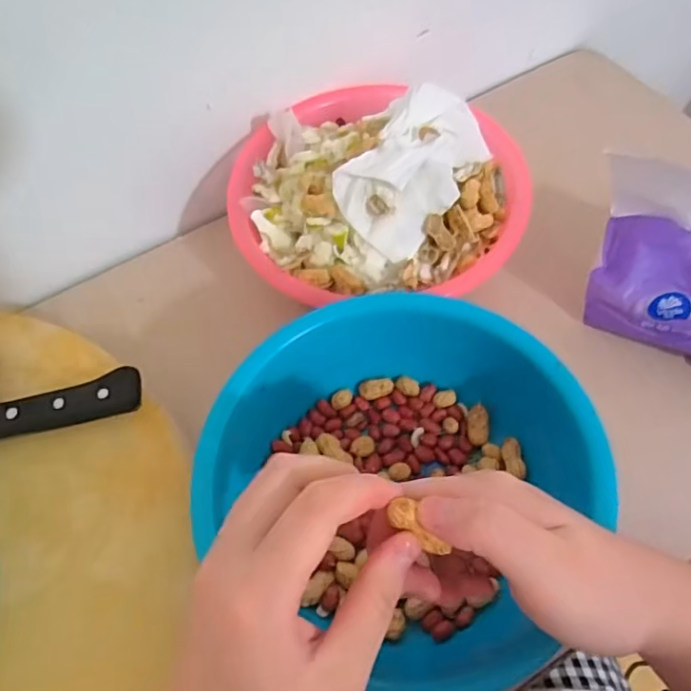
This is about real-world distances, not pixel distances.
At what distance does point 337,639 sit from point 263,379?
0.181 m

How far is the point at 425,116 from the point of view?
0.426 metres

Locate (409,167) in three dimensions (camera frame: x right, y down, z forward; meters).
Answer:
(0.045, -0.124, 0.413)

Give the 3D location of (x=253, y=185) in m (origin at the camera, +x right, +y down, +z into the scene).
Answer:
(-0.070, -0.123, 0.457)

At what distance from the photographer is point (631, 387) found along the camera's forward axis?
44.7 cm

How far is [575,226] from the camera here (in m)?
0.509

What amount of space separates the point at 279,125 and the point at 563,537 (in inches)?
14.94

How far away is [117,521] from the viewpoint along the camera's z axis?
355 millimetres

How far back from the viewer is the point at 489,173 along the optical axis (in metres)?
0.450

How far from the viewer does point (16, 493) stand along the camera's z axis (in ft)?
1.208

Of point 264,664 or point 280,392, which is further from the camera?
point 280,392

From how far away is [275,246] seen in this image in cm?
44.0

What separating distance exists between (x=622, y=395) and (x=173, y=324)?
368 mm

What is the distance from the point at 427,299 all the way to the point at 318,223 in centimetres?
10.4

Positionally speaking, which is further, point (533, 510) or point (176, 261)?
point (176, 261)

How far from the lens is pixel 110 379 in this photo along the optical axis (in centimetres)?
38.6

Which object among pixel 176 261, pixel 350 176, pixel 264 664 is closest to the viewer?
pixel 264 664

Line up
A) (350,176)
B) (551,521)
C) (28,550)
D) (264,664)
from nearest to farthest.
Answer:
(264,664) < (551,521) < (28,550) < (350,176)

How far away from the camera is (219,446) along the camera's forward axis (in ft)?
1.096

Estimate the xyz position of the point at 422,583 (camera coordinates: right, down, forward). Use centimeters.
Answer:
(3.3, 10.1, 24.4)

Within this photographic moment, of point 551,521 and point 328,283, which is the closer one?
point 551,521

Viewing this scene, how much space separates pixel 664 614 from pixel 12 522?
351 millimetres

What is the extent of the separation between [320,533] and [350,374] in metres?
0.211
